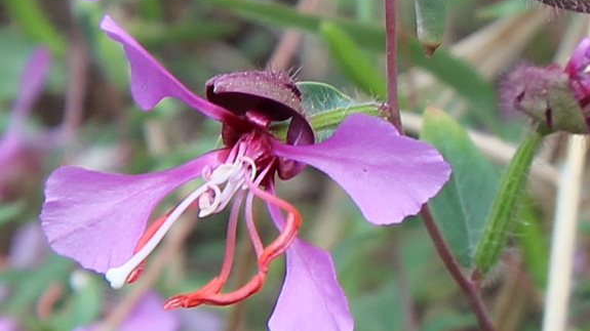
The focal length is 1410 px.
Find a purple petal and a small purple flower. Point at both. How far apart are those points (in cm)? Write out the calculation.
Purple petal: at (107, 209), depth ≈ 9.4 cm
Small purple flower: at (241, 179), depth ≈ 9.6 cm
Offset in the image plane ≈ 0.9 cm
Depth offset = 9.6 - 9.4 = 0.2 cm
Straight-line distance = √(offset in the image plane² + depth offset²) = √(0.9² + 0.2²) = 0.9 cm
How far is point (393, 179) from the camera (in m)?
0.088
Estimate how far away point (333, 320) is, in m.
0.090
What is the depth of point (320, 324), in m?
0.090
